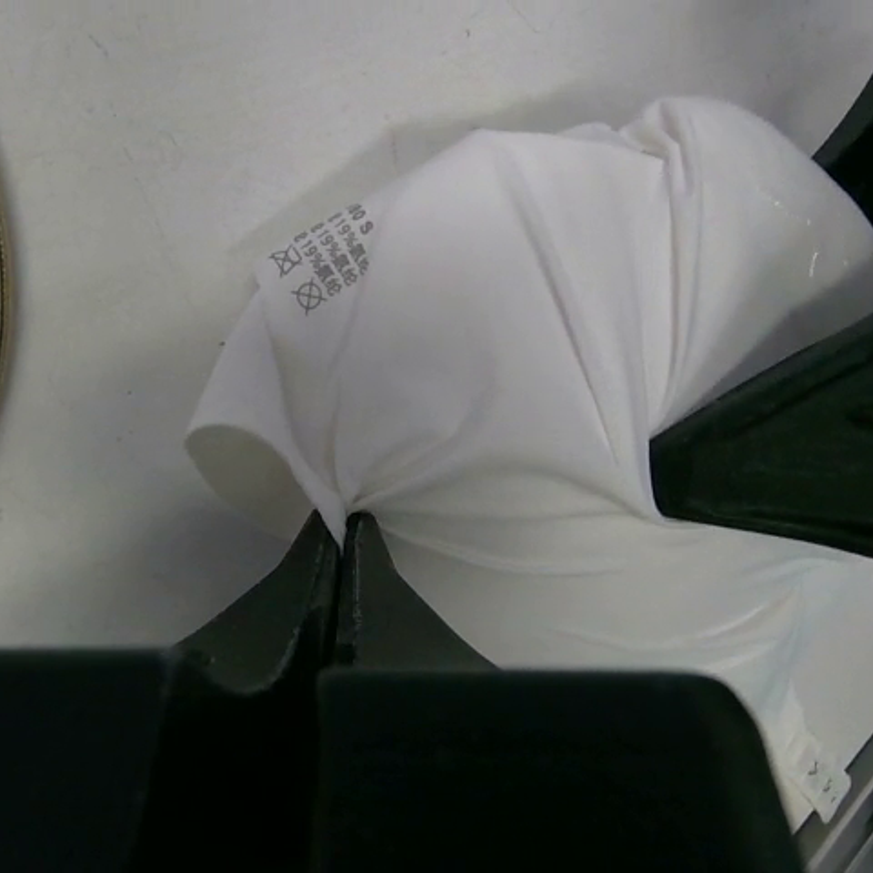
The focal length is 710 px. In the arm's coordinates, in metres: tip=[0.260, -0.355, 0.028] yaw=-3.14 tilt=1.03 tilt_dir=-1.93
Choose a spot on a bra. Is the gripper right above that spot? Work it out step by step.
Bra: at (524, 366)
Spot straight below the gripper: (319, 521)
Gap right in the picture ≈ 0.032 m
Gap up in the picture ≈ 0.034 m
Picture right, in the arm's axes = (cos(yaw), sin(yaw)) = (cos(-3.14), sin(-3.14)) = (-1.000, -0.002)
Picture up, in the arm's axes = (-sin(yaw), cos(yaw)) = (0.002, -1.000)
Move = gap right × picture right + gap up × picture up = 0.032 × (-1.000, -0.002) + 0.034 × (0.002, -1.000) = (-0.032, -0.034) m
Target = tip + move = (0.260, -0.355) + (-0.032, -0.034) = (0.228, -0.389) m
Length of the move = √((-0.032)² + (-0.034)²) = 0.047 m
Lined up (within 0.02 m)? 0.047 ≥ 0.02, so no
